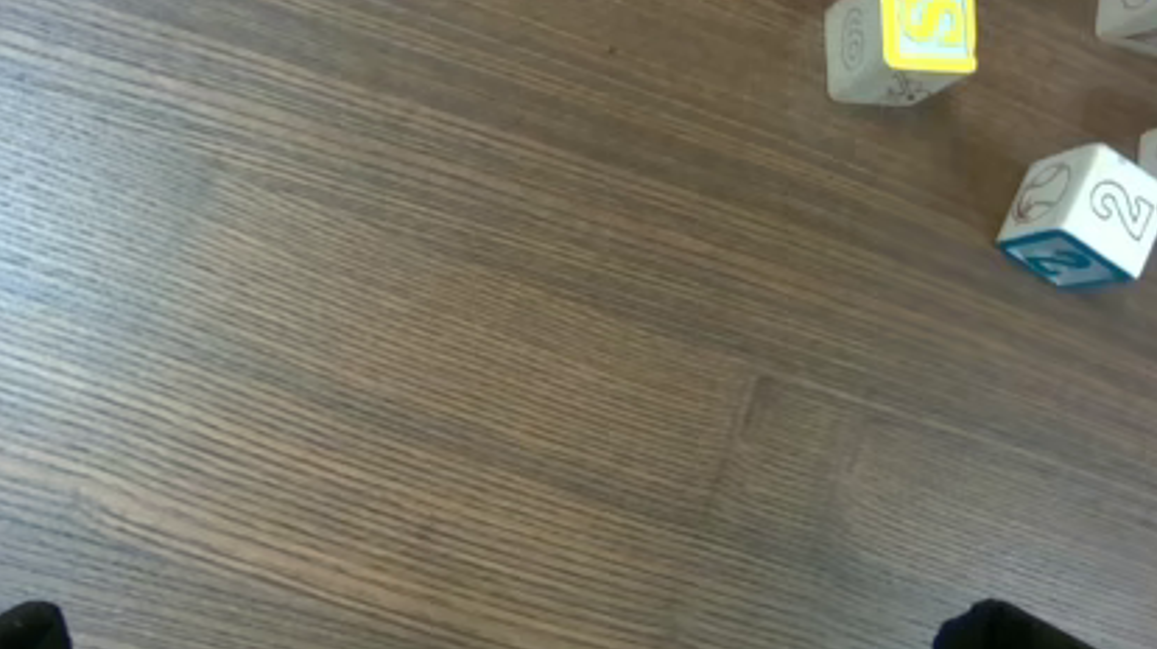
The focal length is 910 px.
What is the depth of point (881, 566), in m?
0.270
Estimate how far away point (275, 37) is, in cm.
25.0
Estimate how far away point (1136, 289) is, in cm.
29.6
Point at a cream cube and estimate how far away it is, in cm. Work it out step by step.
Pixel: (1088, 211)
Edge pixels: (1054, 281), (1118, 154)
Size in pixels = sqrt((1118 - 1054)^2 + (281 - 154)^2) = 142 px
Real size: about 4.1 cm
Distance = focal length * real size / size in pixels = 910 * 4.1 / 142 = 26.3 cm
